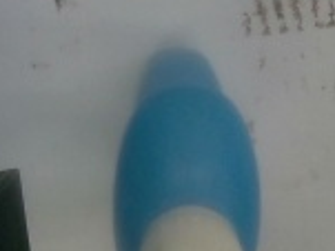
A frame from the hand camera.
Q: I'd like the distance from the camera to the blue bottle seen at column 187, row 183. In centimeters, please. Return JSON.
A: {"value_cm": 16}
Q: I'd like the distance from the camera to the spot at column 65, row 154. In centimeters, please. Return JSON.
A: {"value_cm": 33}
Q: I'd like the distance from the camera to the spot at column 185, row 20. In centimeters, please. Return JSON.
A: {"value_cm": 31}
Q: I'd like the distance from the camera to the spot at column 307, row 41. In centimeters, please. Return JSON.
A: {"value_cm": 31}
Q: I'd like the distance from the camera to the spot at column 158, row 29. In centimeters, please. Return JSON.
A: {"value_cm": 31}
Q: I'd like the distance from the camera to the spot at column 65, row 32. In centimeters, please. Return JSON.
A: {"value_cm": 31}
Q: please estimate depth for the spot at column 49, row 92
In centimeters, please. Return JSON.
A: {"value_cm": 32}
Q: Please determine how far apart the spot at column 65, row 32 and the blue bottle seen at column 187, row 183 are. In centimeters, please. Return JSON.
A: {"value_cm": 19}
